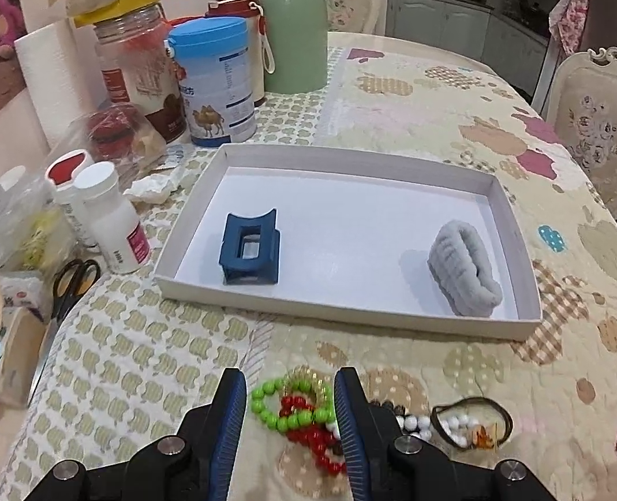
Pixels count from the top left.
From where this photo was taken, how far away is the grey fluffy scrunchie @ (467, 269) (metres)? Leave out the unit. 0.270
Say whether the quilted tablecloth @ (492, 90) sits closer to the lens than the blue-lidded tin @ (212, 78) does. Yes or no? No
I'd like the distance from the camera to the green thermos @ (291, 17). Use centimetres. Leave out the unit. 49.0
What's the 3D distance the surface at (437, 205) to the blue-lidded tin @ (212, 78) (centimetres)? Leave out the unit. 31.0
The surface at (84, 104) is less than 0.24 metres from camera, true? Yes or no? No
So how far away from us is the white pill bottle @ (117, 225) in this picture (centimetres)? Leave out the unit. 28.6
